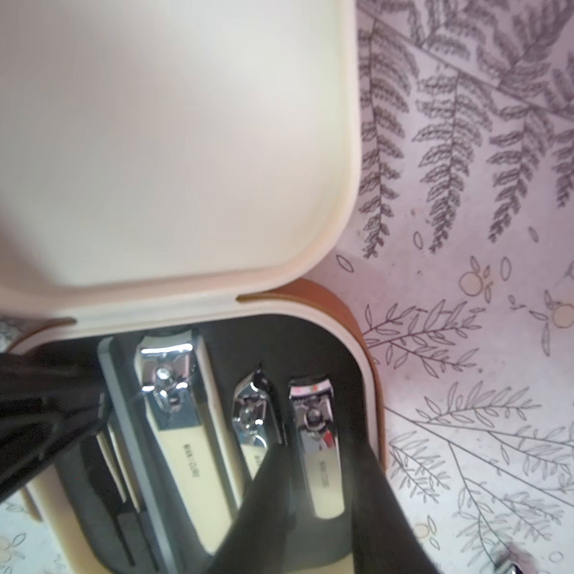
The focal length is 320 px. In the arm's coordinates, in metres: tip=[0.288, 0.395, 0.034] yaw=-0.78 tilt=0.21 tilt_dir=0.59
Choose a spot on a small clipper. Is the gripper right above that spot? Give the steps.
Small clipper: at (324, 484)
Where the gripper would land: (319, 466)
Offset right in the image ≈ 0.001 m
Offset up in the image ≈ -0.007 m
Image right, in the arm's axes = (cos(yaw), sin(yaw)) = (cos(-0.78), sin(-0.78)) = (0.711, -0.703)
Image up, in the arm's axes = (-sin(yaw), cos(yaw)) = (0.703, 0.711)
Move = offset right · image right + offset up · image up = 0.001 · (0.711, -0.703) + (-0.007) · (0.703, 0.711) = (-0.004, -0.006) m
Goal = tip + move = (0.288, 0.395) + (-0.004, -0.006) = (0.284, 0.389) m
Length of the move = √((-0.004)² + (-0.006)²) = 0.007 m
Lined up (within 0.02 m)? 0.007 < 0.02, so yes
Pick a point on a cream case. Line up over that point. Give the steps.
Cream case: at (111, 149)
Where the gripper would land: (319, 466)
Offset right in the image ≈ -0.044 m
Offset up in the image ≈ 0.082 m
Image right, in the arm's axes = (cos(yaw), sin(yaw)) = (cos(-0.78), sin(-0.78)) = (0.711, -0.703)
Image up, in the arm's axes = (-sin(yaw), cos(yaw)) = (0.703, 0.711)
Move = offset right · image right + offset up · image up = -0.044 · (0.711, -0.703) + 0.082 · (0.703, 0.711) = (0.026, 0.089) m
Goal = tip + move = (0.288, 0.395) + (0.026, 0.089) = (0.314, 0.484) m
Length of the move = √(0.026² + 0.089²) = 0.093 m
Lined up before moving (within 0.02 m)? 0.093 ≥ 0.02, so no
